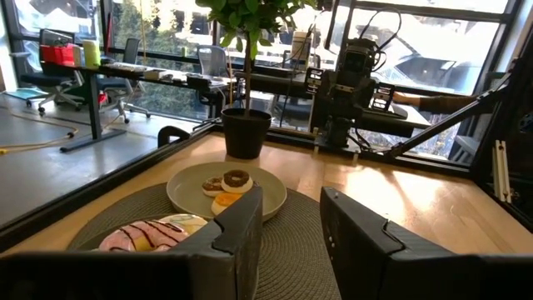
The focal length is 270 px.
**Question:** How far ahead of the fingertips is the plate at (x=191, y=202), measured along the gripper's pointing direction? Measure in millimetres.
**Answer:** 274mm ahead.

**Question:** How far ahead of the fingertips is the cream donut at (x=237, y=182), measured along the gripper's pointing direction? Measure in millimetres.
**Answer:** 291mm ahead.

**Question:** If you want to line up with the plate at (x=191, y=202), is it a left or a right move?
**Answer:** The plate at (x=191, y=202)? left.

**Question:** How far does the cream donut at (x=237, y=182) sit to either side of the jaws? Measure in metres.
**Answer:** 0.061m left or so.

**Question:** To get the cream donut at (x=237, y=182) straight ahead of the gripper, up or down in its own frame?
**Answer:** It's down.

